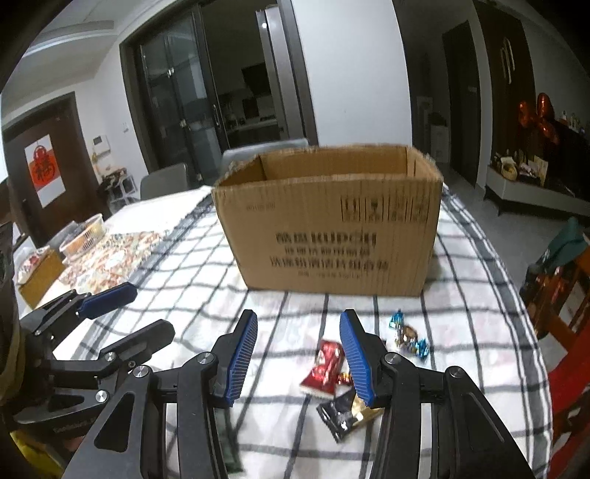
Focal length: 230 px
In the real scene, the point at (345, 441) and the point at (251, 219) are separated by 23.2 centimetres, point to point.
The point at (334, 83) sits 102.7 centimetres from the camera.
As the crow flies, the point at (334, 83) to the point at (136, 139) is 171.8 centimetres.
The camera is separated from the point at (126, 361) by 8.7 centimetres.
In this image, the depth of the point at (251, 219) is roughly 23.0 centimetres.
The camera sees the point at (345, 441) at a depth of 14.0 centimetres.
The distance from the camera to the point at (444, 197) is 43.9 centimetres.
